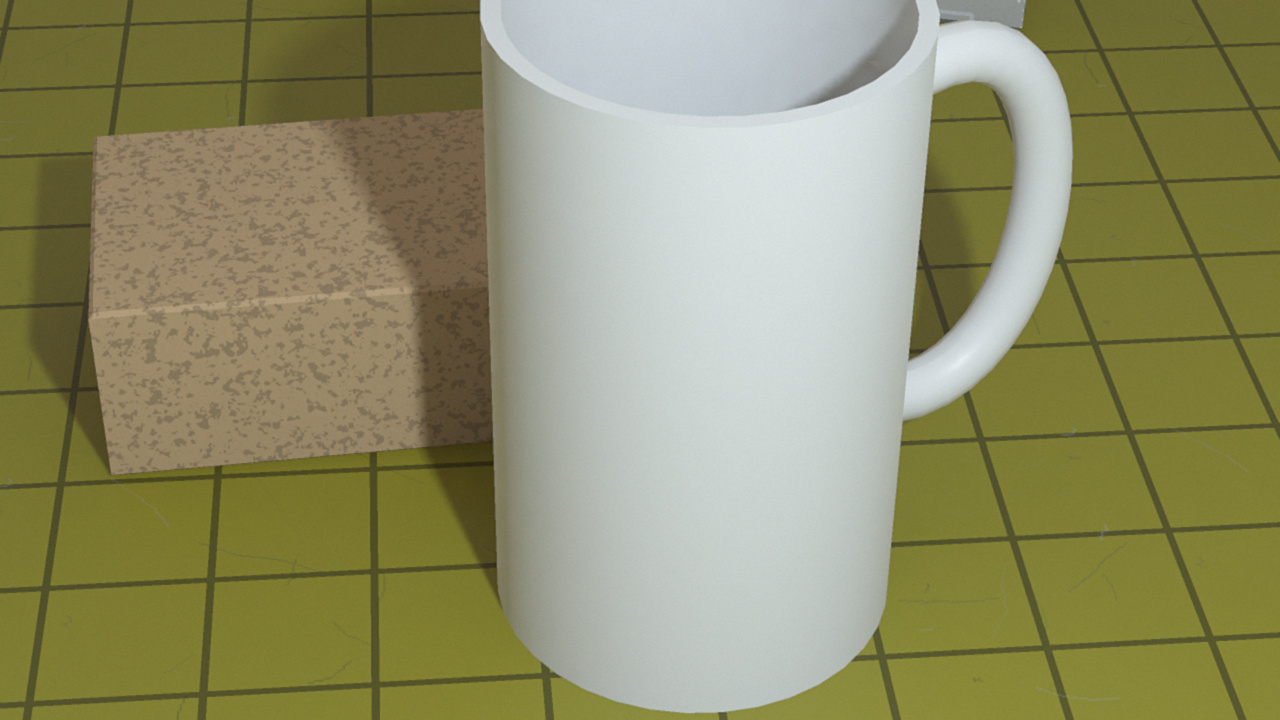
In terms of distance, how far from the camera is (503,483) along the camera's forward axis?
41.4 centimetres

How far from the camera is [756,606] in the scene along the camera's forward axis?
1.318ft

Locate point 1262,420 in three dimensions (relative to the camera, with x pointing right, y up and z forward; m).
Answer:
(0.117, -0.011, 0.478)

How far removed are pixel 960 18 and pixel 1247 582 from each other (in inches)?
7.81

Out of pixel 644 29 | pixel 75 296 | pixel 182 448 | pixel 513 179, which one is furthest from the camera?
pixel 75 296

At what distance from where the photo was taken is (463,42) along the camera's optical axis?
58.9 centimetres

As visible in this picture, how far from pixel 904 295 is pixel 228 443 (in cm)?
13.8

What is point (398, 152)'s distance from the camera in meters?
0.482

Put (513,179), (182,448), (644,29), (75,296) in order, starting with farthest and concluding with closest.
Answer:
1. (75,296)
2. (182,448)
3. (644,29)
4. (513,179)

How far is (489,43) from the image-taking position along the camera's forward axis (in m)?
0.365

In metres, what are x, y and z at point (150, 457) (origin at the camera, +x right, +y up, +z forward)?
(-0.089, -0.018, 0.459)

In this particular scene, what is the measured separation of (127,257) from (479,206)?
0.211ft

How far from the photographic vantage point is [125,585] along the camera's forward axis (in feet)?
1.435

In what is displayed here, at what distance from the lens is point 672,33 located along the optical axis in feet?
1.350

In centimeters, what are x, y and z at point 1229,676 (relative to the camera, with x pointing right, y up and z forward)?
(9.8, -5.3, 42.2)

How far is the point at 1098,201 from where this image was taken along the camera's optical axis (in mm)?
538

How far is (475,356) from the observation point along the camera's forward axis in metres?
0.457

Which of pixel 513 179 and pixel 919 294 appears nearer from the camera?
pixel 513 179

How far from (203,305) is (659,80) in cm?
9.1

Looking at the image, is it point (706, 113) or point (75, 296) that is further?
point (75, 296)

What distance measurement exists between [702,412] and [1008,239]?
8.2 cm

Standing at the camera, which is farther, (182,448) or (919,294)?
(919,294)

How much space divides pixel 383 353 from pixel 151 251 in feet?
0.150
